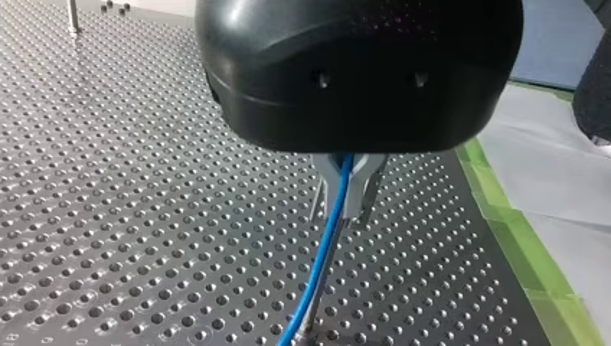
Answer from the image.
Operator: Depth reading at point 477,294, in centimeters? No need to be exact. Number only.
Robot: 37
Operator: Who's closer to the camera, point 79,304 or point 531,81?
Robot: point 79,304
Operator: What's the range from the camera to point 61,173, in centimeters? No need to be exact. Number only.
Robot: 40
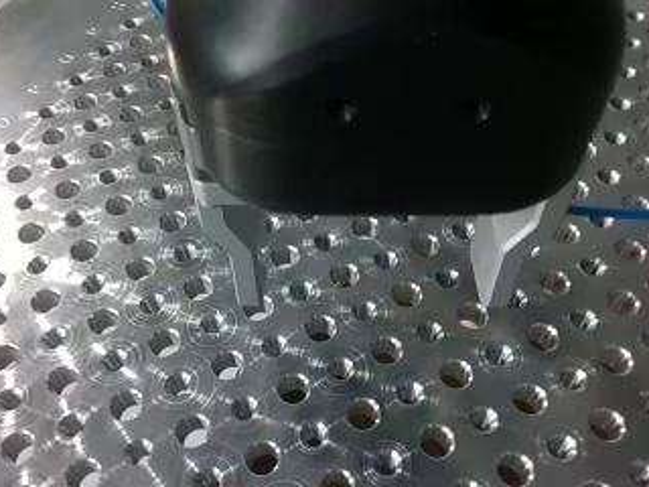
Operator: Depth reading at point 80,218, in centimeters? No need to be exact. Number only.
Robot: 21
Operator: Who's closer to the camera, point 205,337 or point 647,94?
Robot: point 205,337
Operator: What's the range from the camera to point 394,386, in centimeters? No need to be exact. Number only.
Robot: 17
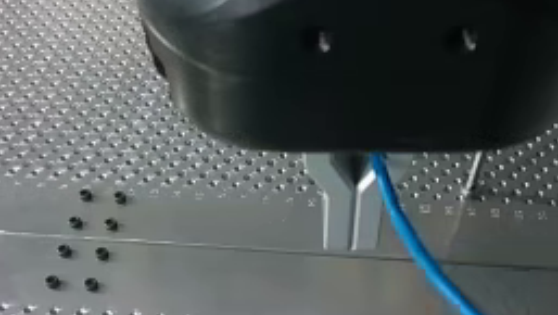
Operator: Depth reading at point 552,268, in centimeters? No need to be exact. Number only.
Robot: 52
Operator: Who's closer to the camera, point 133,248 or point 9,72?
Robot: point 133,248
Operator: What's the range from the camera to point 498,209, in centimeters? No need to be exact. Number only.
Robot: 57
